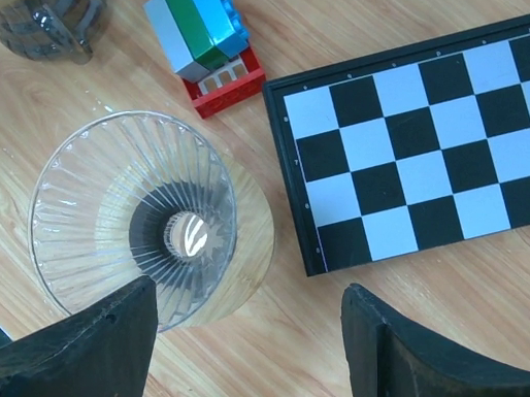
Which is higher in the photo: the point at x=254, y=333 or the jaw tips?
the jaw tips
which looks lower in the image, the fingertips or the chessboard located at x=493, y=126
the fingertips
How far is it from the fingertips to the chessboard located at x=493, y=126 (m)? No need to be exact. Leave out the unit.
0.28
